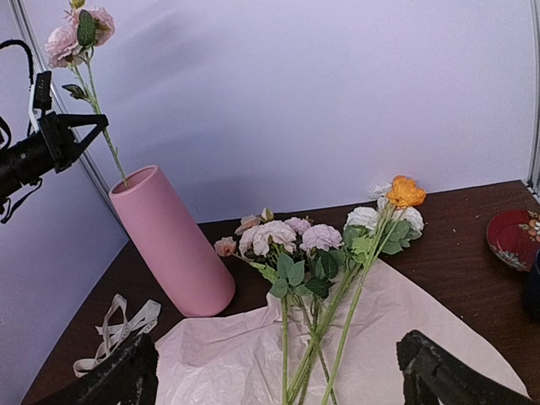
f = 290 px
1. Tell me if the paper at column 216, row 360 is further right than the fingers. Yes or no?
no
2. If the gripper moves 430 mm in the direction it points, is it still short of the paper at column 216, row 360, or not? Yes or no?
no
3. How far is the paper at column 216, row 360 displaced vertically from the end effector's aim, in the end effector frame in mm? Use a full sentence.
Aligning the fingers with the paper at column 216, row 360, as seen in the wrist camera, takes a vertical move of 263 mm down.
